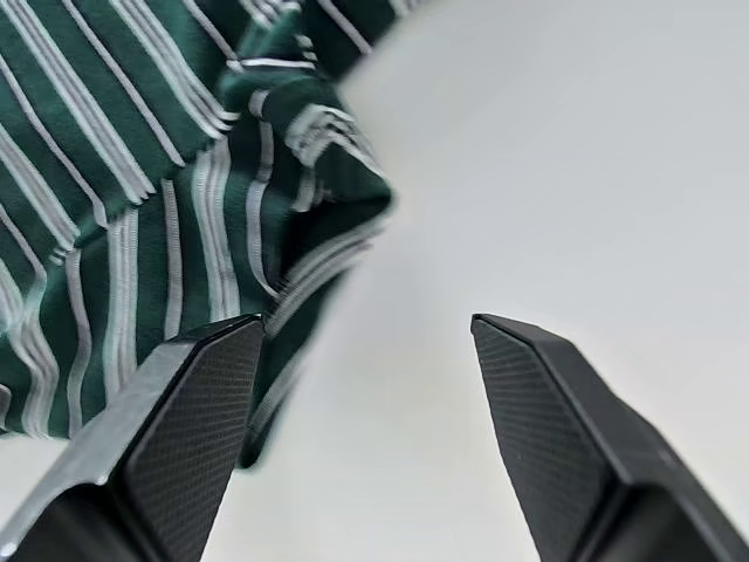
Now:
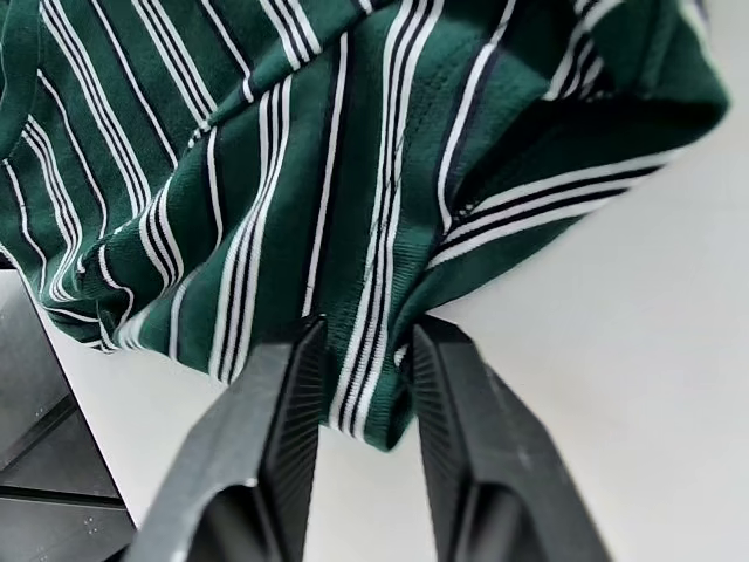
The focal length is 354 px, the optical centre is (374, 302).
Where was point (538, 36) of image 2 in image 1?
[287, 168]
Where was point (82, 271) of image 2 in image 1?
out of view
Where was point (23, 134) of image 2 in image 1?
out of view
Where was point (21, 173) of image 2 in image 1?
out of view
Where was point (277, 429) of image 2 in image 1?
on the gripper
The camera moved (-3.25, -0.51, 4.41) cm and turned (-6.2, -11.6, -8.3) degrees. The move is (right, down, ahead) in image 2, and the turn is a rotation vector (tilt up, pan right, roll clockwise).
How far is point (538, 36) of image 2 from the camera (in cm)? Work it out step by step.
Match in image 1: (287, 168)
Lens distortion: small
Corrected for the turn = (287, 168) rotated by (6.2, 11.6, 8.3) degrees = (381, 120)
Shift in x = 381 - 538 = -157 px
Pixels from centre = 381 - 374 = 7 px
Depth = (focal length · move right - pixels from centre · move ahead) / shift = (354 · (-3.25) - 7 · 4.41) / (-157) = (-1150.5 - 30.87) / (-157) = -1181.37 / (-157) = 7.5 cm
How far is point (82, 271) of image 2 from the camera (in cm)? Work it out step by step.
Match in image 1: out of view, so can't triangulate
Depth ≈ 13.2 cm
